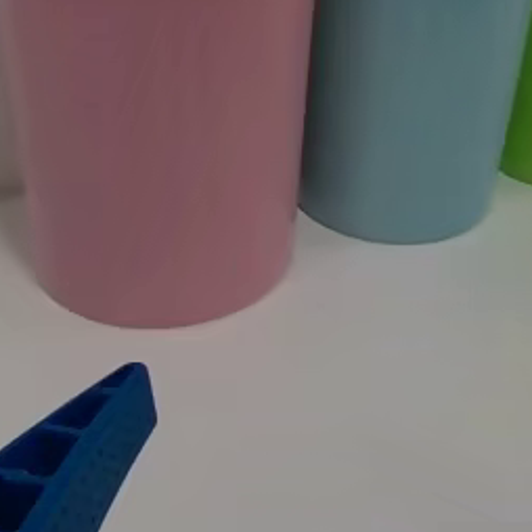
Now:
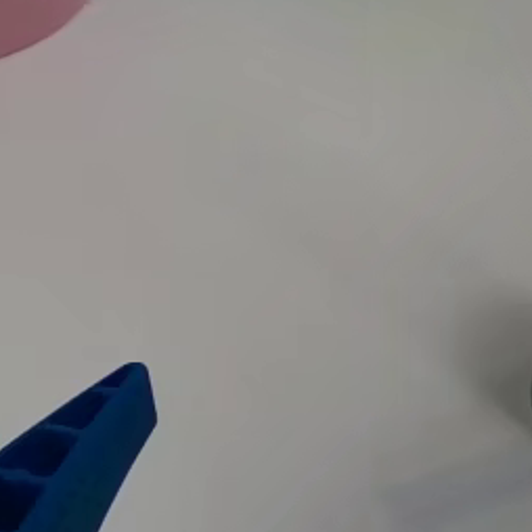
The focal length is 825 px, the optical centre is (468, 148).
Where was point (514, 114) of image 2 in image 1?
out of view
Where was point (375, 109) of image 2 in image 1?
out of view
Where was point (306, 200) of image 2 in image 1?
[455, 530]
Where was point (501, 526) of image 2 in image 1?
out of view
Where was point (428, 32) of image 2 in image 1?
out of view
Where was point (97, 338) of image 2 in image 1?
out of view
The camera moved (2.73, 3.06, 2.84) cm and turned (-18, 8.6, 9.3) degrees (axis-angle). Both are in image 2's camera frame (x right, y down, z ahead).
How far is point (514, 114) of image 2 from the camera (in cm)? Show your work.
In image 1: out of view, so can't triangulate
Depth by eye ~ 42.6 cm
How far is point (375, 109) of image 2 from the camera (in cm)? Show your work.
In image 1: out of view, so can't triangulate
Depth by eye ~ 41.9 cm
